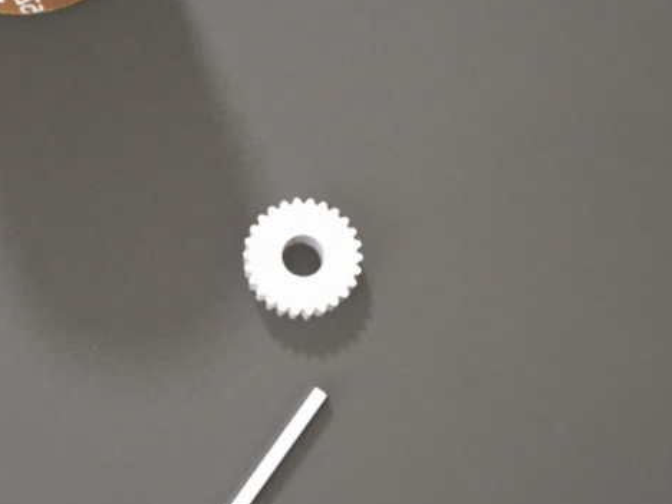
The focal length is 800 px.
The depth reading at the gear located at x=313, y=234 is 0.232 m.
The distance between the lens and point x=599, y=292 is 0.250 m.
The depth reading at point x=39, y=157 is 0.239 m.
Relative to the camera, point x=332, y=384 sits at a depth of 0.235 m.
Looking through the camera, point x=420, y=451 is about 0.233 m away.
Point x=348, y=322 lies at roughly 0.239 m from the camera.
